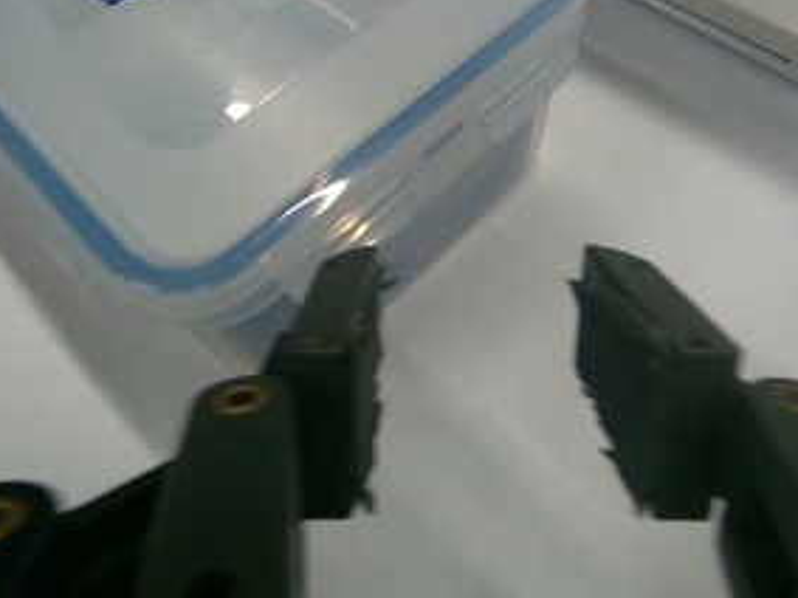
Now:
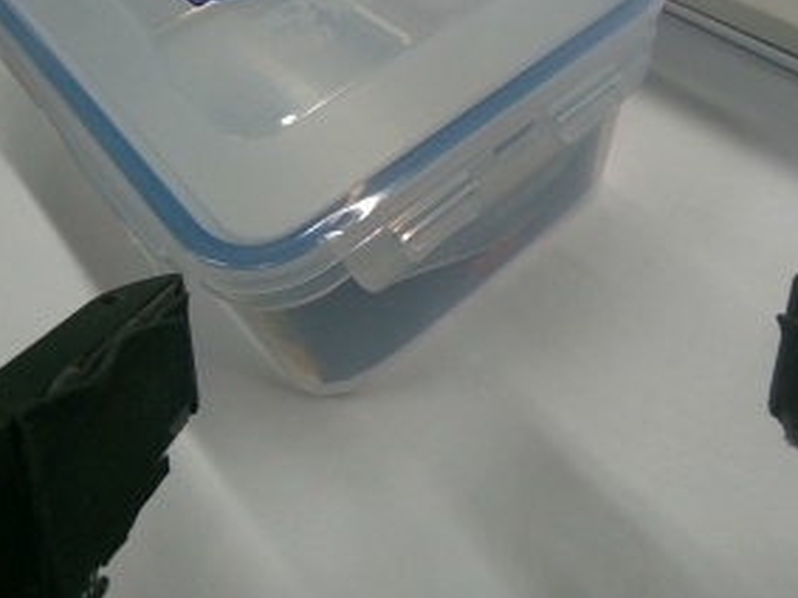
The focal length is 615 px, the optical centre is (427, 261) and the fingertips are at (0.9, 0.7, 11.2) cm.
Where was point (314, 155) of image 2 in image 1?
[244, 170]
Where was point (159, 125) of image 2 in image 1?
[79, 142]
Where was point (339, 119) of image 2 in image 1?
[268, 130]
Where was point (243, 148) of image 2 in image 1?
[170, 163]
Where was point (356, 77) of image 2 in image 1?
[282, 84]
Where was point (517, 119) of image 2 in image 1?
[445, 123]
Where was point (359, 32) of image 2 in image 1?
[282, 34]
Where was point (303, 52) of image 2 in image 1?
[226, 55]
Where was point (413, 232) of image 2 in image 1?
[347, 244]
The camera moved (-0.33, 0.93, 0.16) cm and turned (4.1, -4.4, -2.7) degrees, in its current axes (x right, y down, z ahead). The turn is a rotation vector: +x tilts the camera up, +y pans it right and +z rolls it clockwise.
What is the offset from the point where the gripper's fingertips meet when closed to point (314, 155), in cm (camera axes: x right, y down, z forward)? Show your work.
In image 1: (244, 170)
Lens distortion: small
Without the rotation = (244, 170) rotated by (-4.1, 4.4, 2.7) degrees = (299, 209)
Disparity in y = 209 - 155 = 54 px
Pixels from centre = 209 - 261 = -52 px
Depth = (focal length * move down - pixels from centre * move ahead) / disparity = (615 * 0.93 - (-52) * 0.16) / 54 = (571.95 - (-8.32)) / 54 = 580.27 / 54 = 10.7 cm
Right of the camera = (x - centre x) * depth / focal length = (314 - 427) * 10.7 / 615 = -2.0 cm
Down from the camera = (y - centre y) * depth / focal length = (155 - 261) * 10.7 / 615 = -1.8 cm
Offset = (right, down, depth) - fingertips = (-2.0, -1.8, 10.7) - (0.9, 0.7, 11.2) = (-2.9, -2.5, -0.5) cm
Between the fingers? no
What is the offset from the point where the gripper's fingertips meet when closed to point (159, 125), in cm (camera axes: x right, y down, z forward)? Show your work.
In image 1: (79, 142)
Lens distortion: small
Without the rotation = (79, 142) rotated by (-4.1, 4.4, 2.7) degrees = (147, 176)
Disparity in y = 176 - 125 = 51 px
Pixels from centre = 176 - 261 = -85 px
Depth = (focal length * move down - pixels from centre * move ahead) / disparity = (615 * 0.93 - (-85) * 0.16) / 51 = (571.95 - (-13.6)) / 51 = 585.55 / 51 = 11.5 cm
Right of the camera = (x - centre x) * depth / focal length = (159 - 427) * 11.5 / 615 = -5.0 cm
Down from the camera = (y - centre y) * depth / focal length = (125 - 261) * 11.5 / 615 = -2.5 cm
Offset = (right, down, depth) - fingertips = (-5.0, -2.5, 11.5) - (0.9, 0.7, 11.2) = (-5.9, -3.2, 0.3) cm
Between the fingers? no
